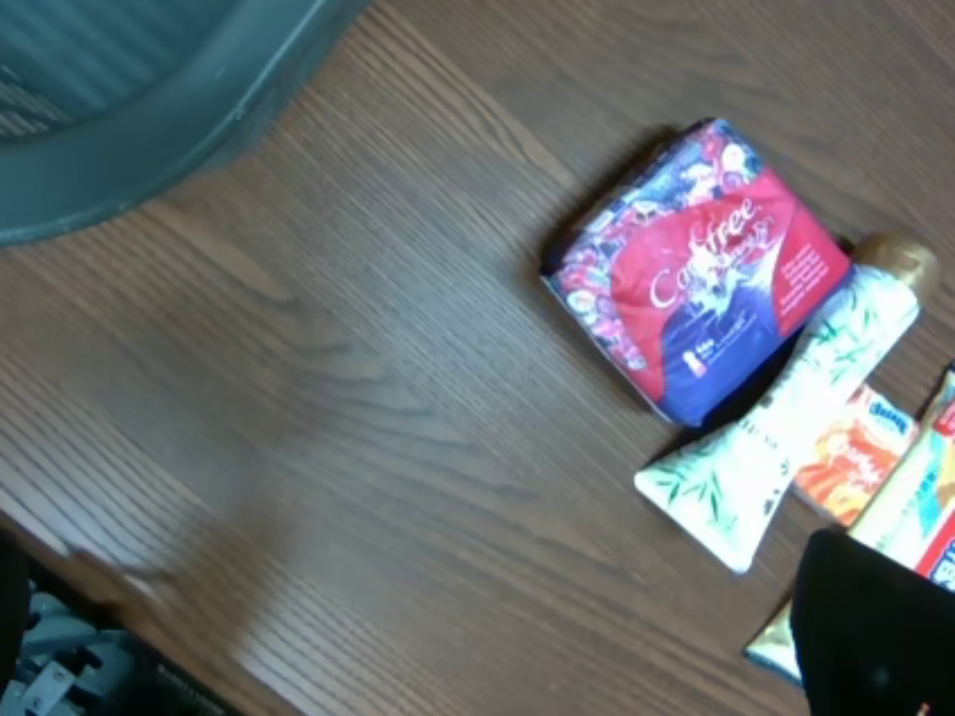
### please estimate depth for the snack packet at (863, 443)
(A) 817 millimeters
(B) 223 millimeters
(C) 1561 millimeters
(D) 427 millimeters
(D) 427 millimeters

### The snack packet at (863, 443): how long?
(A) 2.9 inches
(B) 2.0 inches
(A) 2.9 inches

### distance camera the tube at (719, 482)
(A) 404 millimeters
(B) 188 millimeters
(A) 404 millimeters

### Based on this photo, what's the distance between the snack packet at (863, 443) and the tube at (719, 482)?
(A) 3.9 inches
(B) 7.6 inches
(A) 3.9 inches

